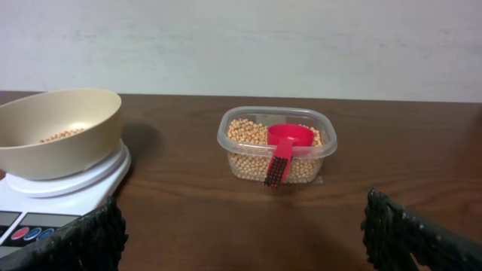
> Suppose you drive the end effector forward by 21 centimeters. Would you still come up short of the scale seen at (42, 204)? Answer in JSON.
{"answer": false}
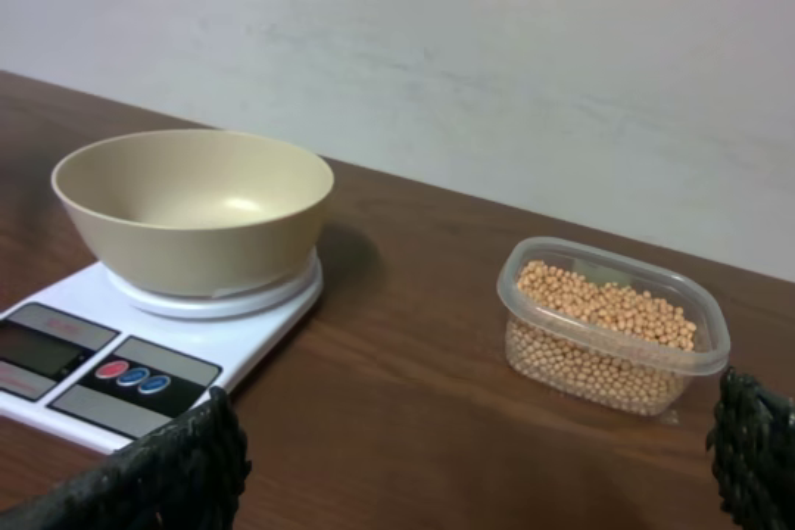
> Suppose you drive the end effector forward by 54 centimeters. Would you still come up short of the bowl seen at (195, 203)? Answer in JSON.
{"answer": false}
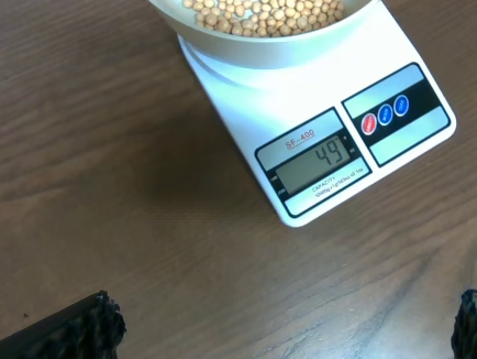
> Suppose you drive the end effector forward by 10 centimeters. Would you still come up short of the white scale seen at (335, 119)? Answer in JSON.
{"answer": true}
